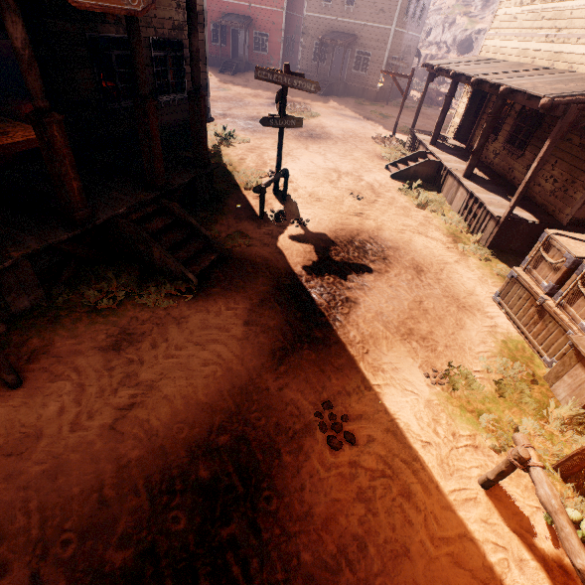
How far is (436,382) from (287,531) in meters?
3.18

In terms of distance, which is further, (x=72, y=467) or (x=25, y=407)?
(x=25, y=407)

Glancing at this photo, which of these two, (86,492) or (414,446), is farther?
(414,446)

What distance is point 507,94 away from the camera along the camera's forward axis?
8.34 metres

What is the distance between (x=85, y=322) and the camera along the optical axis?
5.26 m

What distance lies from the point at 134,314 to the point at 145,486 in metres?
2.84

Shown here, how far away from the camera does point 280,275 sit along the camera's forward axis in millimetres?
6892

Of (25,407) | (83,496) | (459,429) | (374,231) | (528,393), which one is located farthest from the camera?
(374,231)

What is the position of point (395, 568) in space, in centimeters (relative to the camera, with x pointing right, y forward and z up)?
(108, 325, -287)

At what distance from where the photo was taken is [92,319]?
5323 millimetres

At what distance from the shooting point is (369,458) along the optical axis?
4.07m

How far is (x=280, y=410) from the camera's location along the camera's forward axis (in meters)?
4.47

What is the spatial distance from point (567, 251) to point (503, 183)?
647 cm

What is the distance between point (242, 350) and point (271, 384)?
2.61 ft

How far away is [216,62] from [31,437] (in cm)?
3635

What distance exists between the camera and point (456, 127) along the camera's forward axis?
15.3m

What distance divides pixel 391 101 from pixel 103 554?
3434 cm

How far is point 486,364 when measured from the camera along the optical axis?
18.2 ft

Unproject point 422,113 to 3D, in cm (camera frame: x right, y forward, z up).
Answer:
(1082, 2619, 1482)

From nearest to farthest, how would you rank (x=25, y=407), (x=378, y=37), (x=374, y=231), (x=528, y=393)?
(x=25, y=407) < (x=528, y=393) < (x=374, y=231) < (x=378, y=37)

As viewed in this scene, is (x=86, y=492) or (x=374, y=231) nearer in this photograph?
(x=86, y=492)

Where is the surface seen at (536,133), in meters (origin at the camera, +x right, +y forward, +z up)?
(7.84, 10.02, 5.09)

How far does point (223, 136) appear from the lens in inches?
529
